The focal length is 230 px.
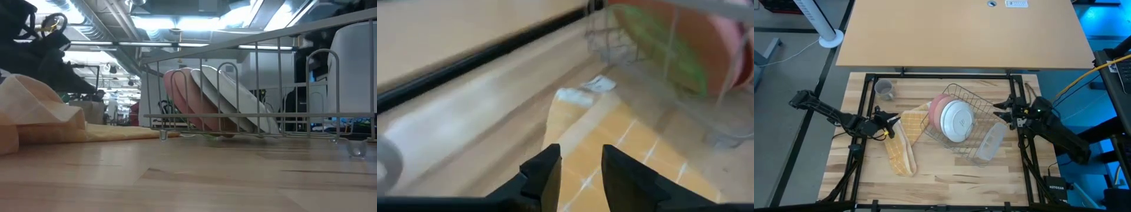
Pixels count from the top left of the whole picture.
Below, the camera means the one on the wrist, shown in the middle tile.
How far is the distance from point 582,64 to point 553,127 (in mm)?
192

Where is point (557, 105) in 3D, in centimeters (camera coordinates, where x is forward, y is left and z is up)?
(28.6, 1.1, 0.1)

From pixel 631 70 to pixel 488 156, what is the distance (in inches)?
10.61

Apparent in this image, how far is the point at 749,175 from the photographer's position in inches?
8.49

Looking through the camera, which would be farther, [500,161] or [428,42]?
[428,42]

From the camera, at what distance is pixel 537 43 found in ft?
1.612

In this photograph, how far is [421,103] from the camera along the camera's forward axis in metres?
0.311

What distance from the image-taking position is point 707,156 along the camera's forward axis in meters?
0.234

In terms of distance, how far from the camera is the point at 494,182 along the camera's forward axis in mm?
208

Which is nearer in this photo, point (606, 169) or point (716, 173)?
point (606, 169)

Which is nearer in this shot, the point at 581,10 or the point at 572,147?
the point at 572,147

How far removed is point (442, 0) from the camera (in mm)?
859

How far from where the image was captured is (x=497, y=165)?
0.225m

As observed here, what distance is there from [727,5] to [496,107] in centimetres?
26.4

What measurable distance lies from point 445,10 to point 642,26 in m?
0.697

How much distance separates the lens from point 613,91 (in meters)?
0.332

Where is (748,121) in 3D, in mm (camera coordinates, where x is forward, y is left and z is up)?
(279, -219, -19)
